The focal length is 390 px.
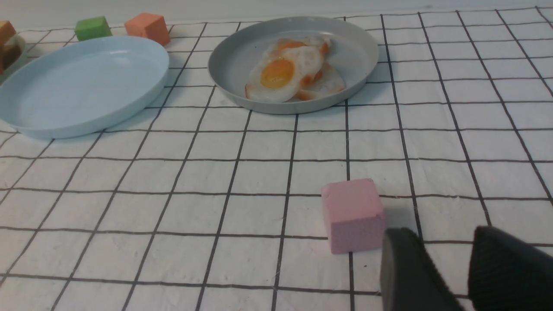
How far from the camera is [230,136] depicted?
0.373 meters

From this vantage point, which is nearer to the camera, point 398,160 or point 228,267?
point 228,267

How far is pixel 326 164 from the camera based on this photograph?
0.333 m

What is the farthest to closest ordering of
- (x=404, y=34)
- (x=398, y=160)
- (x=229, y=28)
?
(x=229, y=28), (x=404, y=34), (x=398, y=160)

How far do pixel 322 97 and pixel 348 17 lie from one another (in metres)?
0.202

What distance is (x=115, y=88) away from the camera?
45.2 centimetres

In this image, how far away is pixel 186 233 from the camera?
0.294 metres

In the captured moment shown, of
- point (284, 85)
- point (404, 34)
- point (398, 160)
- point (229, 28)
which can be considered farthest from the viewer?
point (229, 28)

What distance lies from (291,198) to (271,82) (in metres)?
0.153

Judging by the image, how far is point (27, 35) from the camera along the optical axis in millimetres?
592

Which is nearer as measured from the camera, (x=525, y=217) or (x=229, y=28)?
(x=525, y=217)

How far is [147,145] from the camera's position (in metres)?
0.373

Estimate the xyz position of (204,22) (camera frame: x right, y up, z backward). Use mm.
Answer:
(-115, 203, -568)

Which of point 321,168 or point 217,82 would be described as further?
point 217,82

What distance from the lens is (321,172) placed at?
0.327 m

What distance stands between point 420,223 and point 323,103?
155 mm

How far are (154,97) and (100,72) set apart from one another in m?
0.110

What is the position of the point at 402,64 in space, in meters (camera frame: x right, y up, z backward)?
(0.131, 0.109, -0.437)

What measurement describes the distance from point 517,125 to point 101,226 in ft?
1.179

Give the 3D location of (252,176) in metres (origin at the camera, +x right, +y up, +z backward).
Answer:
(-0.027, -0.012, -0.331)

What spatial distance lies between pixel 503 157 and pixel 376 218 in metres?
0.148

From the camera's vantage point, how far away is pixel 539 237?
264 millimetres

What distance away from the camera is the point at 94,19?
1.697 feet
